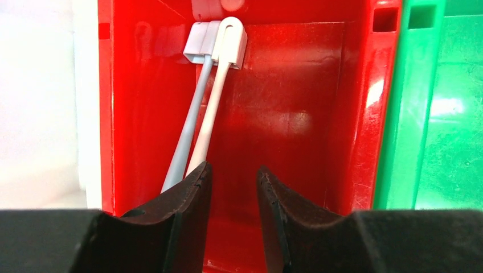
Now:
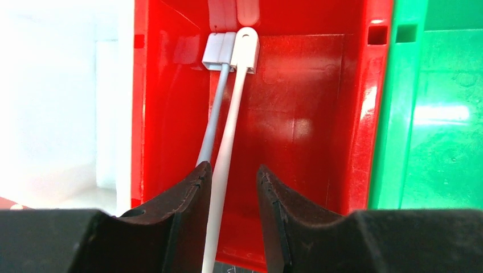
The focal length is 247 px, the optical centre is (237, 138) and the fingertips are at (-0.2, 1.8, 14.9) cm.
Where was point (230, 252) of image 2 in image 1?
[218, 265]
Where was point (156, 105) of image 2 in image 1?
[132, 105]
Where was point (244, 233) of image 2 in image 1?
[233, 243]
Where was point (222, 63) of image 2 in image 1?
[205, 56]
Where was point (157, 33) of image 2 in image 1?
[128, 22]
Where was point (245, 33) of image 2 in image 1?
[229, 23]
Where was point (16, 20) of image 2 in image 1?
out of view
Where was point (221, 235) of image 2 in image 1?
[208, 245]
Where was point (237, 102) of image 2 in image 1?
[216, 99]
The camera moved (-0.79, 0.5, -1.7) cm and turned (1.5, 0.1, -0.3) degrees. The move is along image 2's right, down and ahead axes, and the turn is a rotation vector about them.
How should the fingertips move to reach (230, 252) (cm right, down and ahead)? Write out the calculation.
Same point in image 1: (218, 265)
Lens distortion: small
With the camera's turn undone = (218, 265) rotated by (-1.5, -0.1, 0.3) degrees = (217, 273)
Shift in y = 273 - 252 = 21 px
Pixels from centre = 273 - 138 = 135 px
Depth = (focal length * move down - pixels from centre * move ahead) / shift = (247 * 0.5 - 135 * (-1.7)) / 21 = (123.5 - (-229.5)) / 21 = 353 / 21 = 16.8 cm
Right of the camera = (x - centre x) * depth / focal length = (230 - 237) * 16.8 / 247 = -0.5 cm
Down from the camera = (y - centre y) * depth / focal length = (252 - 138) * 16.8 / 247 = 7.8 cm
Offset = (right, down, depth) - fingertips = (-0.5, 7.8, 16.8) - (-0.2, 1.8, 14.9) = (-0.3, 6.0, 1.9) cm
Would the fingertips close on that exact spot? no
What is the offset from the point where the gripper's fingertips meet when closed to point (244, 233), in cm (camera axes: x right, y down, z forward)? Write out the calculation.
Same point in image 1: (233, 243)
Lens distortion: small
With the camera's turn undone = (233, 243) rotated by (-1.5, -0.1, 0.3) degrees = (232, 251)
Shift in y = 251 - 233 = 18 px
Pixels from centre = 251 - 138 = 113 px
Depth = (focal length * move down - pixels from centre * move ahead) / shift = (247 * 0.5 - 113 * (-1.7)) / 18 = (123.5 - (-192.1)) / 18 = 315.6 / 18 = 17.5 cm
Right of the camera = (x - centre x) * depth / focal length = (244 - 237) * 17.5 / 247 = 0.5 cm
Down from the camera = (y - centre y) * depth / focal length = (233 - 138) * 17.5 / 247 = 6.7 cm
Offset = (right, down, depth) - fingertips = (0.5, 6.7, 17.5) - (-0.2, 1.8, 14.9) = (0.7, 4.9, 2.6) cm
Would the fingertips close on that exact spot? no
